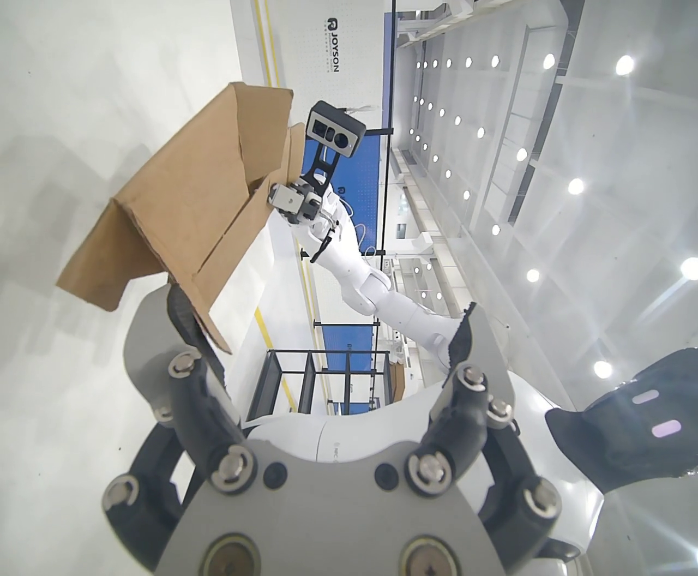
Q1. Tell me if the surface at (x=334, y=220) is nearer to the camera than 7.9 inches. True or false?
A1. false

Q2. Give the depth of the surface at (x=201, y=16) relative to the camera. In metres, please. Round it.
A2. 0.35 metres

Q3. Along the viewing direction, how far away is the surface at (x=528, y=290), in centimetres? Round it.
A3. 410 centimetres

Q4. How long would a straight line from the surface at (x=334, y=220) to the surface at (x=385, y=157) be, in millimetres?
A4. 2786 millimetres

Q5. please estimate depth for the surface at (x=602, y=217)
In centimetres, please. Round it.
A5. 297 centimetres

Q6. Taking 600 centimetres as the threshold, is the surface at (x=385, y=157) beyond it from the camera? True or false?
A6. false

